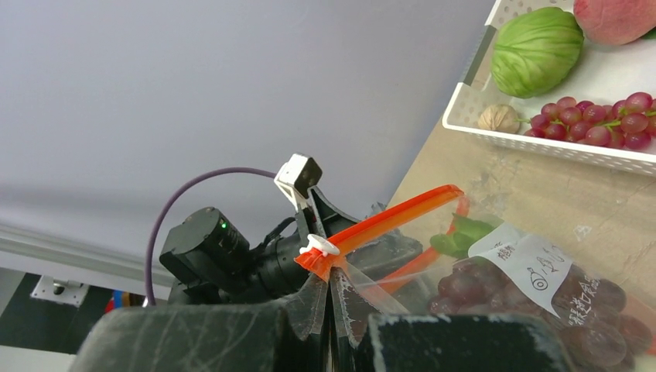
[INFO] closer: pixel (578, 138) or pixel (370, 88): Pixel (578, 138).
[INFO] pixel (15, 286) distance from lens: 90cm.
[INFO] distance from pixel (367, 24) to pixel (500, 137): 31cm.
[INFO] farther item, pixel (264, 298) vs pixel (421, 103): Pixel (421, 103).
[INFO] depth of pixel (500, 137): 37cm.
